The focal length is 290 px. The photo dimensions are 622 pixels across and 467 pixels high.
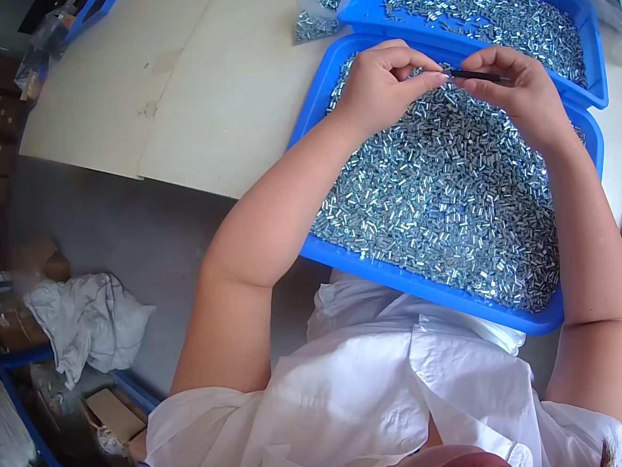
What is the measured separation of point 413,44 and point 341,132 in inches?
7.17

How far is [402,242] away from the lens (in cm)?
32.0

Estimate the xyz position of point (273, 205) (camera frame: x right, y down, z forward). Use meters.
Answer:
(-0.036, -0.027, 0.282)

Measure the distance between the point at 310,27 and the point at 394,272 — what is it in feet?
1.214

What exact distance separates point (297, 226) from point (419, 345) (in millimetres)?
170

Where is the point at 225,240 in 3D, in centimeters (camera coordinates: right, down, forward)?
(-8.6, 0.6, 28.6)

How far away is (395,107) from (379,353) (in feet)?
0.744

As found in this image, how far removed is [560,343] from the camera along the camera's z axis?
0.219m

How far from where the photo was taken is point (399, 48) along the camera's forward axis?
0.217 metres

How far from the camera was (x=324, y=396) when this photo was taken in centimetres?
19.5

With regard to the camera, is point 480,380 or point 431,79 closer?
point 480,380

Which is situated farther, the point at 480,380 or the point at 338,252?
the point at 338,252

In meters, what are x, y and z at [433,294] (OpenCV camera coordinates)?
(0.135, 0.067, 0.299)

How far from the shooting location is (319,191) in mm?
288

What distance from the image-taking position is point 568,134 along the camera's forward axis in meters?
0.166

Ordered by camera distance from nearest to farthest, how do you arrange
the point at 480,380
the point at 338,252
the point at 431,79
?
1. the point at 480,380
2. the point at 431,79
3. the point at 338,252

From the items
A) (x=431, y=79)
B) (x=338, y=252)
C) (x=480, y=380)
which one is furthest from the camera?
(x=338, y=252)

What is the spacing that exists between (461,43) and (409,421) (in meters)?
0.425

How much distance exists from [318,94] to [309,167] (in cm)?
12.4

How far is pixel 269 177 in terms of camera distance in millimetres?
289

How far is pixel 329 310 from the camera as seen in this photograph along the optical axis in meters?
0.509

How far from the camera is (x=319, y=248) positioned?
1.145ft
